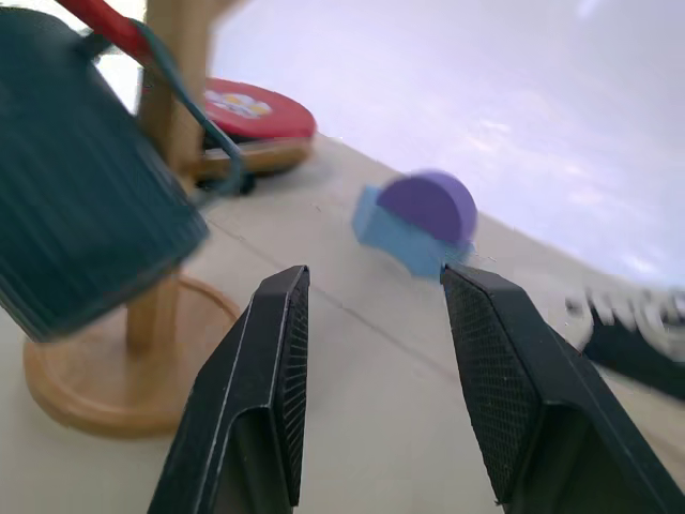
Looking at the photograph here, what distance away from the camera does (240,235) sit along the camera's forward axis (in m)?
0.418

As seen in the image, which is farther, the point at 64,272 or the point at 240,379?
the point at 64,272

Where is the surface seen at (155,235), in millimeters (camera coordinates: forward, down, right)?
(150, -8, -64)

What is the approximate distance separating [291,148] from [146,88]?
1.137ft

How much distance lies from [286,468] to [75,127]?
129mm

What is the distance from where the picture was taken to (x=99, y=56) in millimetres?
147

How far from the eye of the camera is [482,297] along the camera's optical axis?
7.6cm

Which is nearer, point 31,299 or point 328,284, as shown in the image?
point 31,299

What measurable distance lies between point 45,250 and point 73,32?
0.250 feet

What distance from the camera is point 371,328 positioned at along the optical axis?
34.9 centimetres

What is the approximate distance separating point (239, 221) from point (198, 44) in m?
0.287

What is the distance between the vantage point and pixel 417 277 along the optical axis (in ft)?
1.445

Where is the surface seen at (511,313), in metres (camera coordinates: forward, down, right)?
(0.070, 0.009, 0.029)

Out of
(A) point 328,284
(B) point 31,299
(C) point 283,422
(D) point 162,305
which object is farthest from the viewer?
(A) point 328,284

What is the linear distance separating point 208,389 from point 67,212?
0.338 feet

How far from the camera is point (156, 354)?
0.247m

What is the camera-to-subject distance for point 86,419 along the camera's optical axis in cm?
20.7

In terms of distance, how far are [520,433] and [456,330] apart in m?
0.034

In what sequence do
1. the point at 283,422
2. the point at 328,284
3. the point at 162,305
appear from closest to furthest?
the point at 283,422 < the point at 162,305 < the point at 328,284

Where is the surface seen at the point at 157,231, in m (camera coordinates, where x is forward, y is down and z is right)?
(0.150, -0.009, -0.064)

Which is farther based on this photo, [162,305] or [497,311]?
[162,305]

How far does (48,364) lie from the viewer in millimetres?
225

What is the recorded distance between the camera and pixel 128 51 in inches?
5.86
